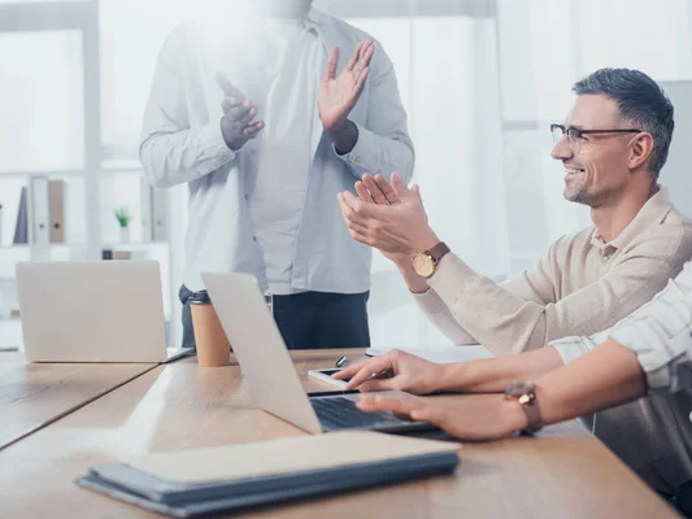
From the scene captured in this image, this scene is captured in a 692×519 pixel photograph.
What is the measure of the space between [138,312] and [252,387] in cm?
60

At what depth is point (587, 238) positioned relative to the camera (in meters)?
1.89

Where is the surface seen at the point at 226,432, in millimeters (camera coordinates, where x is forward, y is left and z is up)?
(1009, 140, -203)

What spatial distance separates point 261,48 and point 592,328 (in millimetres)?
1441

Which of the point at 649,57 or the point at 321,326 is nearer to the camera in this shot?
the point at 321,326

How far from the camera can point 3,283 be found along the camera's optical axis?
15.6 ft

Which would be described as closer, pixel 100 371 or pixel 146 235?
pixel 100 371

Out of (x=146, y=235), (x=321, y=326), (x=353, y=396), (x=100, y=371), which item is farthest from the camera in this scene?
(x=146, y=235)

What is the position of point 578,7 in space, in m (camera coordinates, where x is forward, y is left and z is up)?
(4.53, -1.22, 1.33)

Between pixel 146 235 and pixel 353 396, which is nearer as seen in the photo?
pixel 353 396

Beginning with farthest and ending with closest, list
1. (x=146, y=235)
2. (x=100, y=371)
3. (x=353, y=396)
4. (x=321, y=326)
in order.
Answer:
(x=146, y=235)
(x=321, y=326)
(x=100, y=371)
(x=353, y=396)

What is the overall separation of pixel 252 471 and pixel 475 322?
882 mm

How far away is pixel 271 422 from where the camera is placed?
1064 mm

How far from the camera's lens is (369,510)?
0.68 metres

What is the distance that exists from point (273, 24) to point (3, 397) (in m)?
1.60

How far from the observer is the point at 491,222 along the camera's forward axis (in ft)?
14.8

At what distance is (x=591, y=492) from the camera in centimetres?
73

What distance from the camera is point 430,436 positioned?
0.95 meters

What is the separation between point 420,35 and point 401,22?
0.12 metres

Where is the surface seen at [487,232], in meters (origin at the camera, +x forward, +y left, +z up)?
(4.50, -0.74, 0.14)

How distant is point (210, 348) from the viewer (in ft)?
5.39

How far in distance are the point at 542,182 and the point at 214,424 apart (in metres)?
3.66

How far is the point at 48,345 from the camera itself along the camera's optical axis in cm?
175
